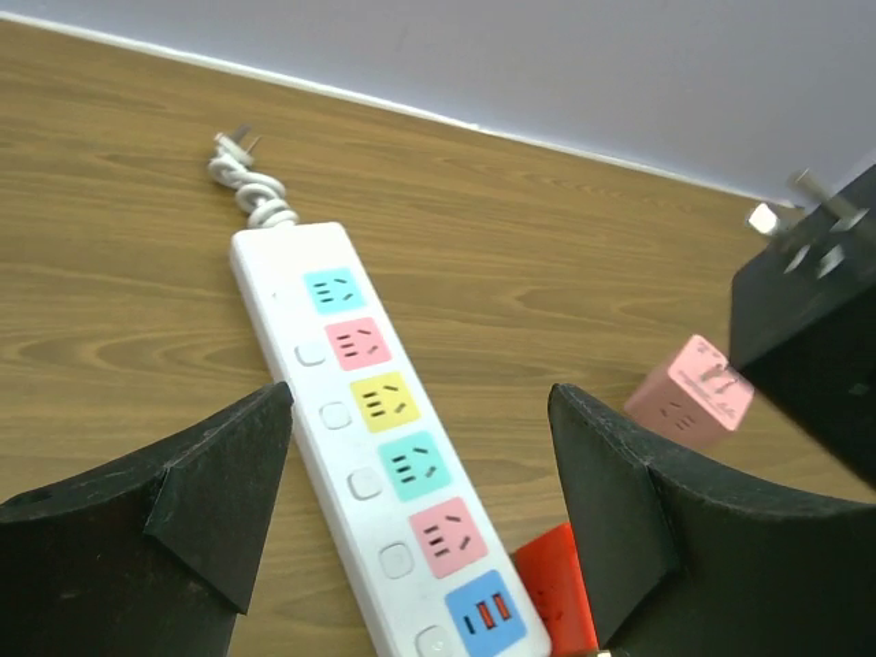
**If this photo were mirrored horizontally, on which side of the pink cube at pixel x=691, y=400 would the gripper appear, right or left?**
Right.

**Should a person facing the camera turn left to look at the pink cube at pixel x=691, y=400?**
Yes.

